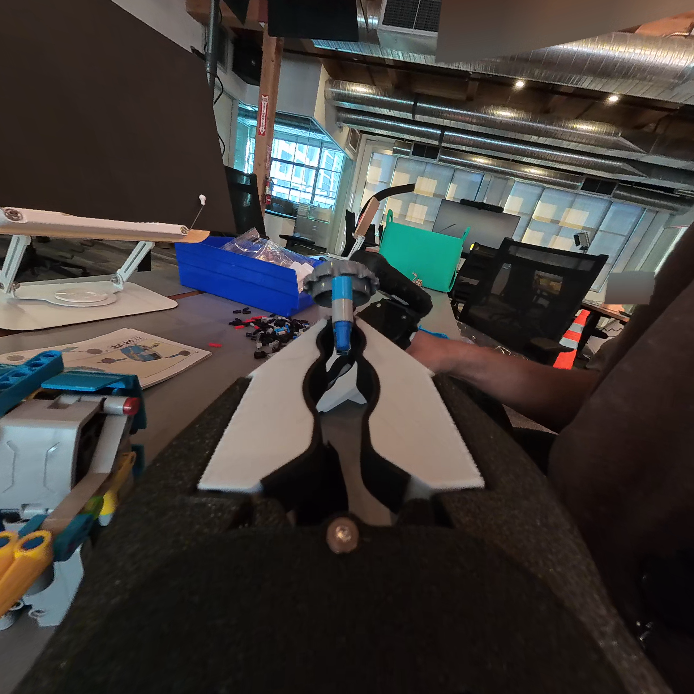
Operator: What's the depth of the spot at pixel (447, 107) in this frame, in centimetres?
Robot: About 426.7 centimetres.
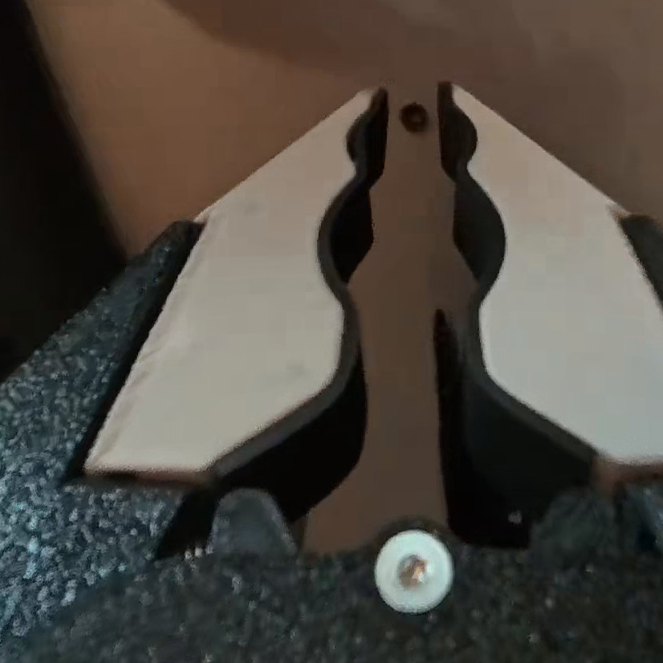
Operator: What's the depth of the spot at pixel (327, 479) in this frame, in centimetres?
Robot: About 8.2 centimetres.
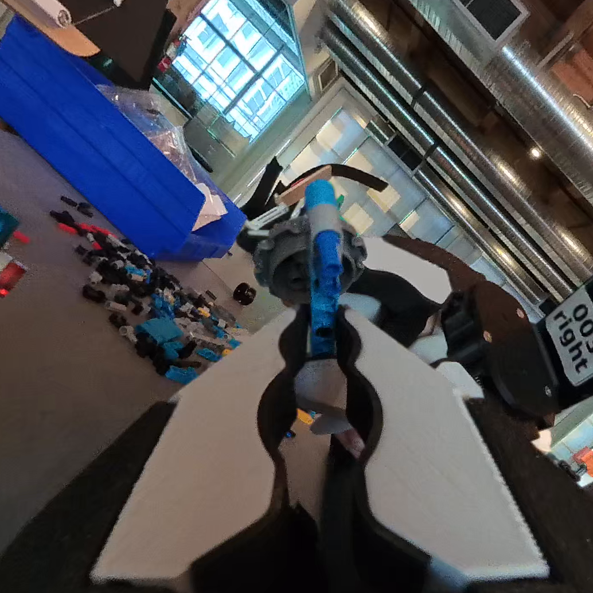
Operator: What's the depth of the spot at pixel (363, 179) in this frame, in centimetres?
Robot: About 180.0 centimetres.
